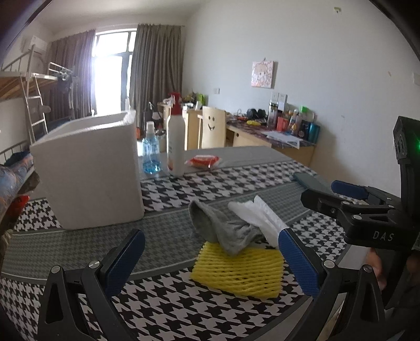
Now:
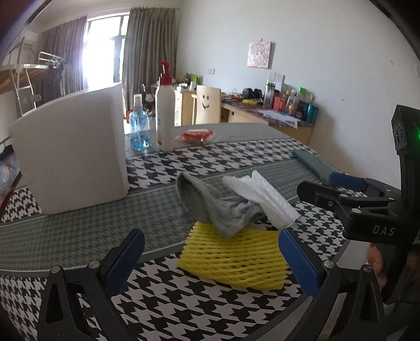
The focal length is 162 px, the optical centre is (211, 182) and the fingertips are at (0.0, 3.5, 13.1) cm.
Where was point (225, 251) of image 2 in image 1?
[230, 266]
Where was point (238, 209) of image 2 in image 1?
[241, 232]
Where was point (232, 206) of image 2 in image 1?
[236, 228]
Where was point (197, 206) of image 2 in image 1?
[206, 228]
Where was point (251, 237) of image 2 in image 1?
[252, 254]
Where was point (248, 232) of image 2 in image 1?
[250, 251]
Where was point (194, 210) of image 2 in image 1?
[204, 232]
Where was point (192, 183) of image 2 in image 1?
[203, 210]
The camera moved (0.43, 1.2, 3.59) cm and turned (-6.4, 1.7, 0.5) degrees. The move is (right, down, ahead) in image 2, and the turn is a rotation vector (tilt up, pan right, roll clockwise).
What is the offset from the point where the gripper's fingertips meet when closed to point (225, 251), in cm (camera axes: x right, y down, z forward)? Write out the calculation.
Same point in image 1: (230, 266)
Lens distortion: too large to triangulate
Estimated depth ≈ 15.9 cm
Right of the camera ≈ 1.5 cm
Down from the camera ≈ 7.2 cm
Offset = (right, down, depth) - fingertips = (1.5, 7.2, 15.9) - (0.0, 3.5, 13.1) = (1.5, 3.7, 2.8) cm
Would closing now pinch that exact spot? no
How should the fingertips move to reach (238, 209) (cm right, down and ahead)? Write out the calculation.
Same point in image 1: (241, 232)
Lens distortion: small
Corrected for the turn = (241, 232) rotated by (6.4, -1.7, -0.5) degrees = (236, 212)
Parallax in y = 212 - 209 = 3 px, too small to triangulate
Estimated depth ≈ 19.4 cm
Right of the camera = (x - centre x) · depth / focal length = (238 - 211) · 19.4 / 162 = 3.2 cm
Down from the camera = (y - centre y) · depth / focal length = (209 - 182) · 19.4 / 162 = 3.2 cm
Offset = (right, down, depth) - fingertips = (3.2, 3.2, 19.4) - (0.0, 3.5, 13.1) = (3.2, -0.3, 6.3) cm
Would closing now pinch that exact spot? no
